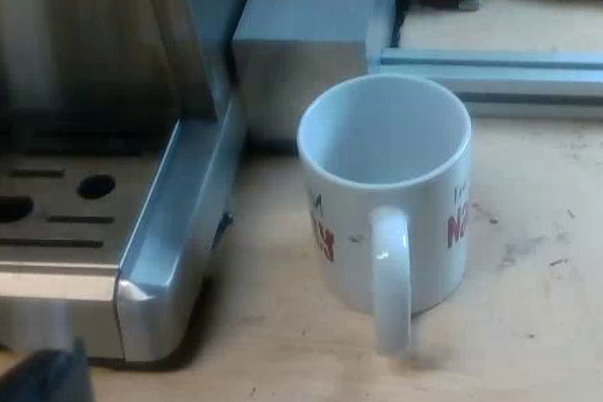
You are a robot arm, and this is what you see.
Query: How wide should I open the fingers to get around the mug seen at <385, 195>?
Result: 76 millimeters
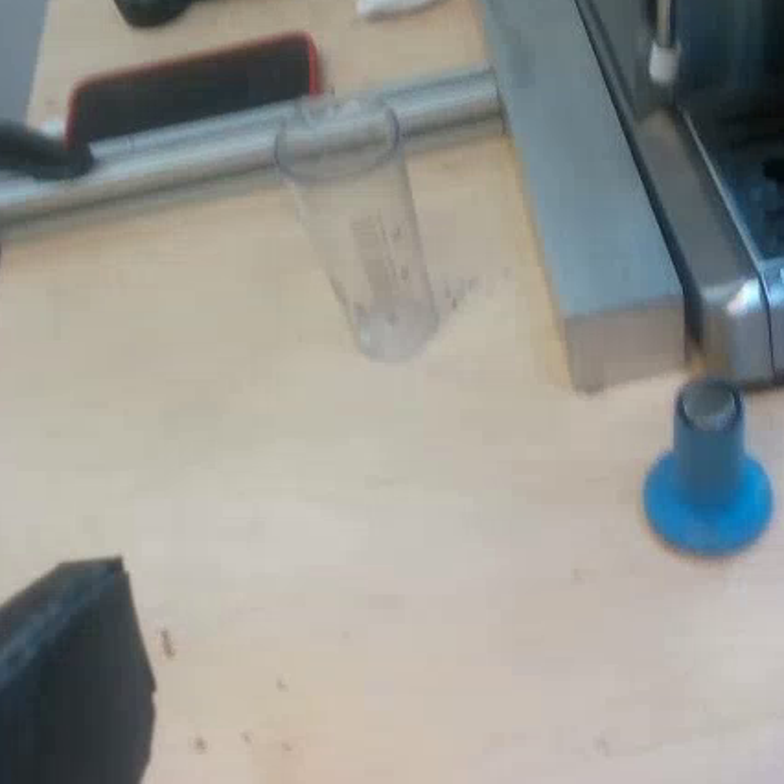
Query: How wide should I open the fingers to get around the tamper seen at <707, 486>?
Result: 43 millimeters
